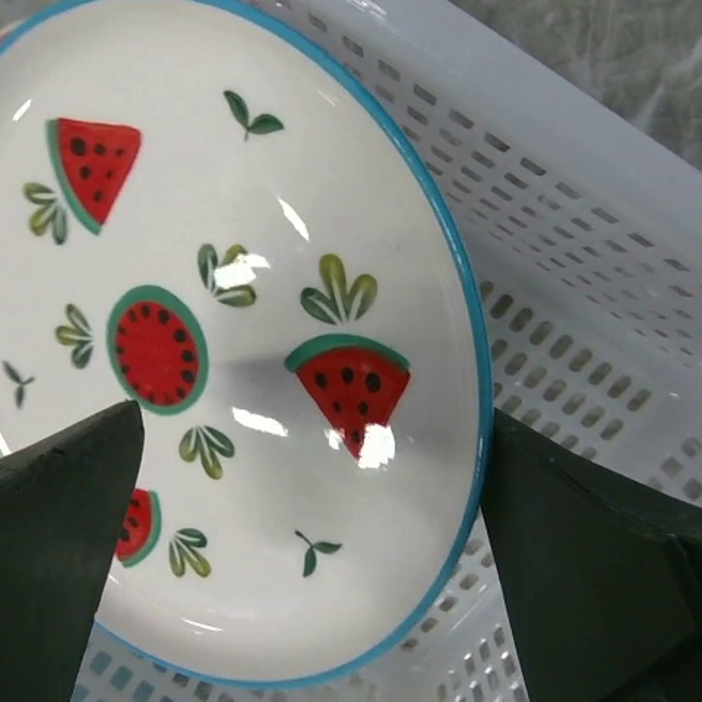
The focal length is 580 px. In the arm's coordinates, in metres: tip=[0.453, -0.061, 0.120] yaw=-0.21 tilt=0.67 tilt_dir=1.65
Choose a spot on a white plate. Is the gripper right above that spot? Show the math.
White plate: pixel (193, 337)
Going straight down, the gripper lands at: (304, 415)
Gap right in the picture ≈ -0.034 m
Gap up in the picture ≈ 0.017 m
Picture right, in the arm's axes = (cos(yaw), sin(yaw)) = (cos(-0.21), sin(-0.21)) = (0.978, -0.208)
Picture up, in the arm's axes = (-sin(yaw), cos(yaw)) = (0.208, 0.978)
Move = gap right × picture right + gap up × picture up = -0.034 × (0.978, -0.208) + 0.017 × (0.208, 0.978) = (-0.030, 0.024) m
Target = tip + move = (0.453, -0.061) + (-0.030, 0.024) = (0.423, -0.037) m
Distance to move = √((-0.030)² + 0.024²) = 0.038 m
Lined up (within 0.02 m)? 0.038 ≥ 0.02, so no
